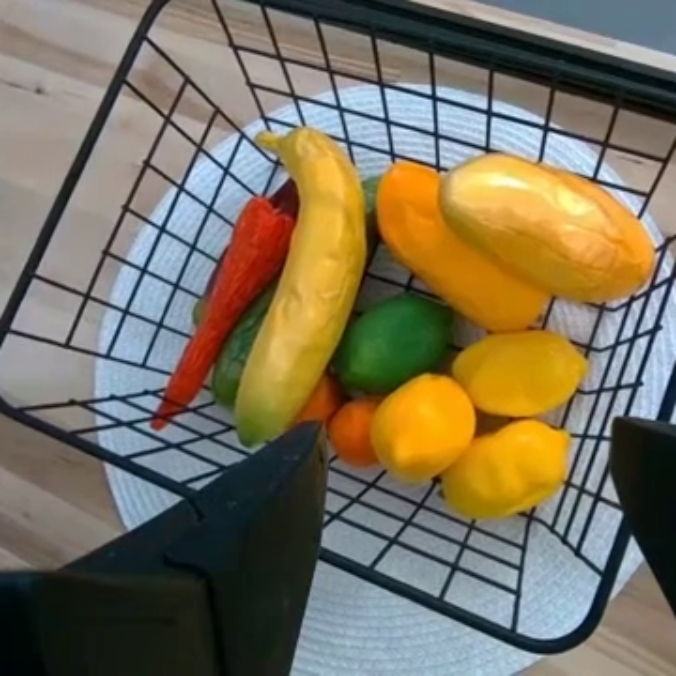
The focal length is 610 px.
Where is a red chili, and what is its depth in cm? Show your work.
Pixel: (226, 299)
Opposite edges: (190, 400), (275, 208)
Size in the image = √((275 − 190)² + (400 − 208)²) = 210 px
True size ≈ 12.0 cm
Distance from the camera = focal length × true size / size in the image = 610 × 12.0 / 210 = 34.9 cm
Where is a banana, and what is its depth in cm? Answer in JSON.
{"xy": [305, 282], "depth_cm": 31.3}
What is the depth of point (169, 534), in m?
0.064
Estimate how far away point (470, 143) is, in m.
0.355
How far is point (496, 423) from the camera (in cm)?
32.4
